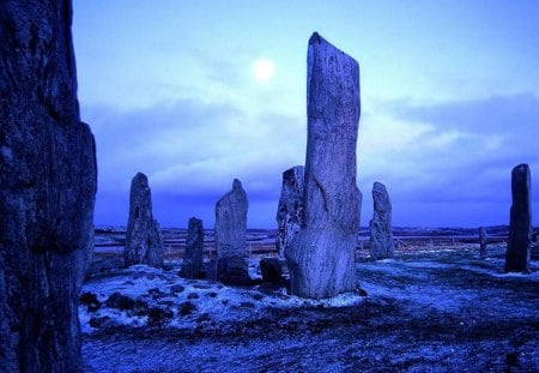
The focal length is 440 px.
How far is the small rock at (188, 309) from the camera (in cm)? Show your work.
Opposite edges: (178, 309), (196, 309)
True size ≈ 27.8 cm
Size in pixels = 196 − 178 = 18 px
Distance from the camera = focal length × true size / size in pixels = 440 × 27.8 / 18 = 679.6 cm
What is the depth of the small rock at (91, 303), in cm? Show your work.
Opposite edges: (79, 303), (101, 303)
True size ≈ 32.6 cm
Size in pixels = 101 − 79 = 22 px
Distance from the camera = focal length × true size / size in pixels = 440 × 32.6 / 22 = 652.0 cm
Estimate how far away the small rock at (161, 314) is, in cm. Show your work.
Opposite edges: (147, 315), (172, 315)
True size ≈ 37.4 cm
Size in pixels = 172 − 147 = 25 px
Distance from the camera = focal length × true size / size in pixels = 440 × 37.4 / 25 = 658.2 cm
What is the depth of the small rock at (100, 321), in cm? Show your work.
Opposite edges: (88, 322), (110, 320)
True size ≈ 31.2 cm
Size in pixels = √((110 − 88)² + (322 − 320)²) = 22 px
Distance from the camera = focal length × true size / size in pixels = 440 × 31.2 / 22 = 624.0 cm
